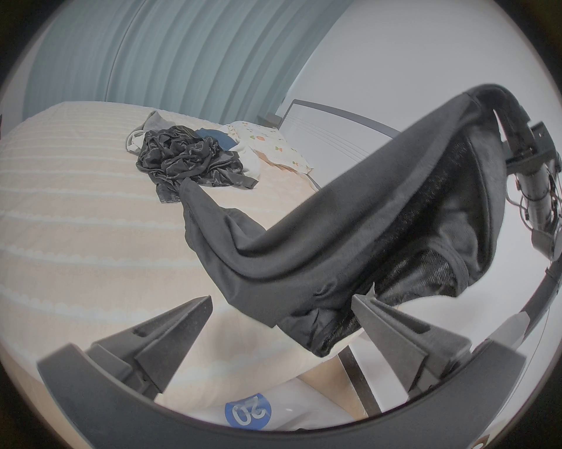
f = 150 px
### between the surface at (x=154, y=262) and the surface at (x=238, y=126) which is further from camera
surface at (x=238, y=126)

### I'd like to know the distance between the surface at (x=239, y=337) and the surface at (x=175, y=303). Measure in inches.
3.7

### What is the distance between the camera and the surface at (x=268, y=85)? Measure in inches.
47.1

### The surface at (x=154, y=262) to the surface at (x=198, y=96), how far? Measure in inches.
62.6

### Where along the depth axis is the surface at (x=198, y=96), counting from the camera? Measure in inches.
40.1

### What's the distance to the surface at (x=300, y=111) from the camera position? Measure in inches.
39.7

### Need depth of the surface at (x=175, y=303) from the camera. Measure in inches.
6.3

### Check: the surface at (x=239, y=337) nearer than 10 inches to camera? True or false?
true

